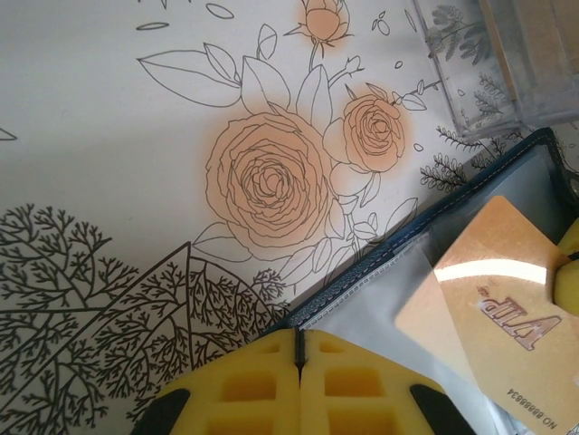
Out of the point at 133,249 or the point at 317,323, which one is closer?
the point at 133,249

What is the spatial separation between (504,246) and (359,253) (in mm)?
48

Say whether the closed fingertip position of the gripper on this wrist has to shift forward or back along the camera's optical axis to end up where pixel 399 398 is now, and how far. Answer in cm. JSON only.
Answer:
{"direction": "back", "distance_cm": 3.4}

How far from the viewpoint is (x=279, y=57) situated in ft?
0.336

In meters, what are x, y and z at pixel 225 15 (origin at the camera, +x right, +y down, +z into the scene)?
(-0.018, -0.055, 0.095)

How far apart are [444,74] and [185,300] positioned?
12.4 centimetres

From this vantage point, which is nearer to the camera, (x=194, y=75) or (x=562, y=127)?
(x=194, y=75)

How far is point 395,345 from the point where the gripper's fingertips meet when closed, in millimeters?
38

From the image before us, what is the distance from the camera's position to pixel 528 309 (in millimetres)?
120

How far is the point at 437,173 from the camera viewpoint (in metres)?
0.131

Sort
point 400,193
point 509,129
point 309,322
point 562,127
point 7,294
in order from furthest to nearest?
point 562,127, point 509,129, point 400,193, point 309,322, point 7,294

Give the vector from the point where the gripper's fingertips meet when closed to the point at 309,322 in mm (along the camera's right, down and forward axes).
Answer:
(3, -4, 8)

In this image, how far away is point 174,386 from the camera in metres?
0.065

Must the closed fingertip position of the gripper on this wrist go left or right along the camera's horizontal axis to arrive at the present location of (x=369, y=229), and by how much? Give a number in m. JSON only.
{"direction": "right", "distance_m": 0.023}

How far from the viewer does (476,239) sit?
113 millimetres

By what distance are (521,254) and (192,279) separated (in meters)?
0.105

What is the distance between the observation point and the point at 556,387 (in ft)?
0.410

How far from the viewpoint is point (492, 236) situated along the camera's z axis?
114 millimetres

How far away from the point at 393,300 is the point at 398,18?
9.9 centimetres

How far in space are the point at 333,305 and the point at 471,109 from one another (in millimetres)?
100

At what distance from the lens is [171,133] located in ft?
0.286

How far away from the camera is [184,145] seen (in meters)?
0.089

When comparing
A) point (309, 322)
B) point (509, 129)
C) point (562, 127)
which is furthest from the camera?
point (562, 127)

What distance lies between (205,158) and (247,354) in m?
0.049

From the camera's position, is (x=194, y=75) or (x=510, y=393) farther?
(x=510, y=393)

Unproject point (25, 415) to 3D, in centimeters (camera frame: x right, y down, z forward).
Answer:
(-5.5, 4.0, 7.2)

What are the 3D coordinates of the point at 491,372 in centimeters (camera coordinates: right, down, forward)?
(6.9, 5.3, 12.1)
